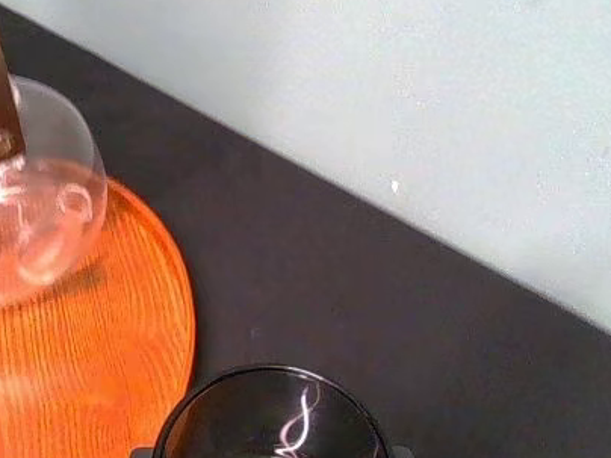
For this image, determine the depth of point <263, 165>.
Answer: 42.8 centimeters
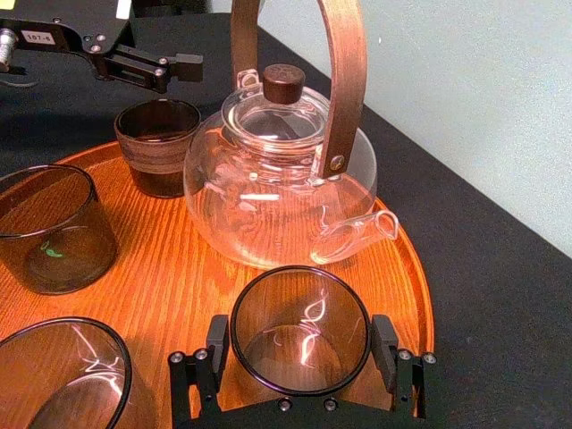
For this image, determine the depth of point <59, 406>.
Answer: 18.5 centimeters
